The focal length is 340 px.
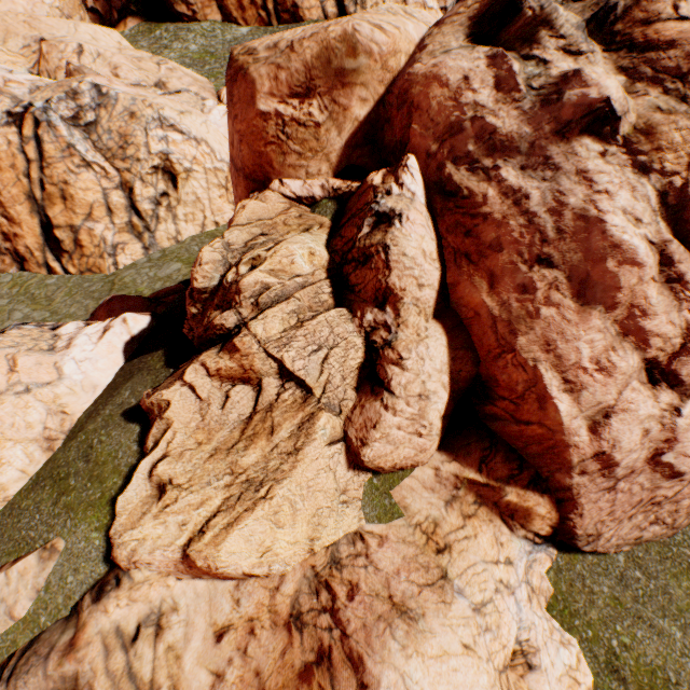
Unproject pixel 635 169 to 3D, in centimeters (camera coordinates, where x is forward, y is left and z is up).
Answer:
(482, -406, 245)

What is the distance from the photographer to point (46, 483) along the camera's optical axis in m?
6.51

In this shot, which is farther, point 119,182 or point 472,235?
point 119,182

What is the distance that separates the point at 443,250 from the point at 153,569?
7100 mm

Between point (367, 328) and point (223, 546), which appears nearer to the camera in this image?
point (223, 546)

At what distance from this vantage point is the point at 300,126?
6.87 m

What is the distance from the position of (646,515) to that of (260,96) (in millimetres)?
9873

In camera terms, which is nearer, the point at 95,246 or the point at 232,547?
the point at 232,547

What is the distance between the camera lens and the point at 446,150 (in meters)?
5.94

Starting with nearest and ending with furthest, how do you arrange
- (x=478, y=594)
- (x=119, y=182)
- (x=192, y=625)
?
1. (x=478, y=594)
2. (x=192, y=625)
3. (x=119, y=182)

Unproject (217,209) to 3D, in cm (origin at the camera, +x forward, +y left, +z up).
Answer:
(2098, 777, 823)

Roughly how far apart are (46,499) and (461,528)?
24.3ft

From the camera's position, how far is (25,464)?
267 inches

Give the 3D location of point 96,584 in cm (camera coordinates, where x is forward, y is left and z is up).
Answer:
(550, 396, -382)

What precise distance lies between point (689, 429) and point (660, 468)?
0.73 m

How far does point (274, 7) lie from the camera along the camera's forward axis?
145 ft

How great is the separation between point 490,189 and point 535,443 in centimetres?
409

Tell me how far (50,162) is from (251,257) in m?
18.2

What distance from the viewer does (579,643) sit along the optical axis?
5.29 m

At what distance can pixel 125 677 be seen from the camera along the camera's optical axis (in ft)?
15.7

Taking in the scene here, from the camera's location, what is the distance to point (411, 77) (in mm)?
6133

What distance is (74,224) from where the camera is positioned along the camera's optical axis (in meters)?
17.6

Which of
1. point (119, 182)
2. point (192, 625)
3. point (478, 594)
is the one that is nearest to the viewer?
point (478, 594)
